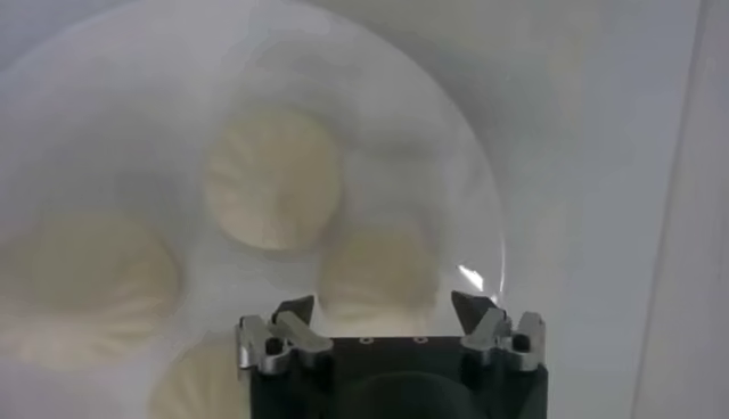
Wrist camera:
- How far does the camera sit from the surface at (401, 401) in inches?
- 5.0 inches
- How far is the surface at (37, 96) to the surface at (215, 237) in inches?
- 4.1 inches
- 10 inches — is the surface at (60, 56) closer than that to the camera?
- yes
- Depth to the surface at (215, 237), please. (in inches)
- 8.5 inches
